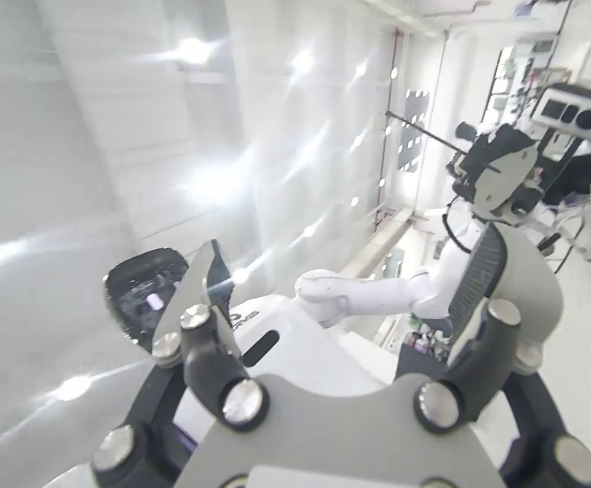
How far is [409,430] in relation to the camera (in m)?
0.053

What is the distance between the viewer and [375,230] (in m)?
8.053

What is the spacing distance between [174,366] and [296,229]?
19.632ft

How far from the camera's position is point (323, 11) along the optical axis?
4.678m

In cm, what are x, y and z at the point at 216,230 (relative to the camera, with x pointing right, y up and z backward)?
(-139.5, 29.2, -520.2)

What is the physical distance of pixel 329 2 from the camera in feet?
15.380

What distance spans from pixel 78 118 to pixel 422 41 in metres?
7.523

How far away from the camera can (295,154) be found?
212.00 inches

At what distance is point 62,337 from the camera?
14.027 feet

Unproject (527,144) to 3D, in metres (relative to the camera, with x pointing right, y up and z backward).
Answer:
(0.171, 0.073, -0.154)

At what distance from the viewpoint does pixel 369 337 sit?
6299 mm

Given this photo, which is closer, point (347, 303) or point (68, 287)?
point (347, 303)

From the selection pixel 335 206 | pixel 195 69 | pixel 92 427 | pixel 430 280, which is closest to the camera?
pixel 430 280

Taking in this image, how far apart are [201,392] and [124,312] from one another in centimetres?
61.2

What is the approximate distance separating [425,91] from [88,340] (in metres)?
8.795

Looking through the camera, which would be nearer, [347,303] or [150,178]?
[347,303]

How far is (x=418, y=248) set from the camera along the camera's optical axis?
678.3 centimetres

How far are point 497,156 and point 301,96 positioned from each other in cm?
569.8

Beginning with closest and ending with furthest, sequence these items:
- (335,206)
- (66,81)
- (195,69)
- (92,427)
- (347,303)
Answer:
(347,303), (66,81), (195,69), (92,427), (335,206)

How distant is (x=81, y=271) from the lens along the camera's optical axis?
14.150 feet

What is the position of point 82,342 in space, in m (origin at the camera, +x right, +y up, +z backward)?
(-2.863, -1.328, -4.417)

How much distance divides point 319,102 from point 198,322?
6106mm

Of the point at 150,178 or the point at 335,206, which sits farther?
the point at 335,206
